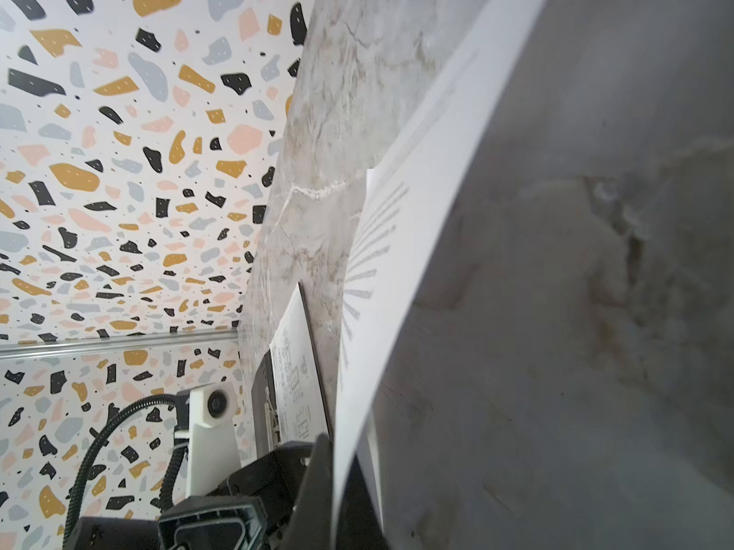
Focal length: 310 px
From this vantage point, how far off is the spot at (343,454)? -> The spot at (343,454) sits about 8.1 centimeters away.
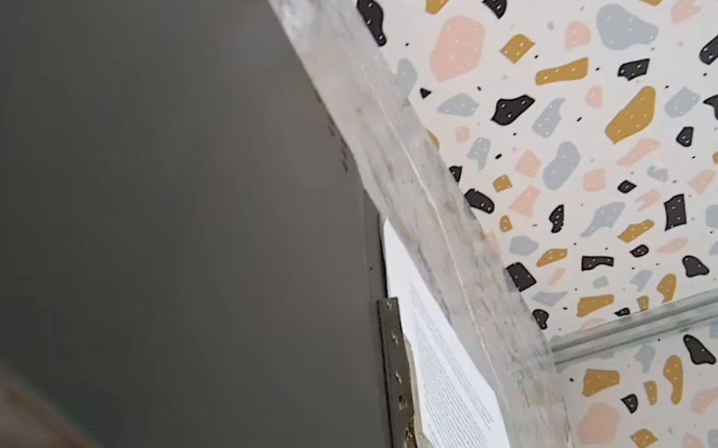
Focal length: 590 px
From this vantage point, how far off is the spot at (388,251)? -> The spot at (388,251) sits about 37.8 centimeters away.
